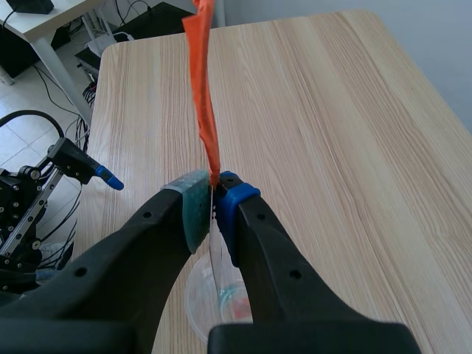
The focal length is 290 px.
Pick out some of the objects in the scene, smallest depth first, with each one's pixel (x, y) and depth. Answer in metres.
1. white table: [35, 29], 0.662 m
2. black box: [164, 18], 1.097 m

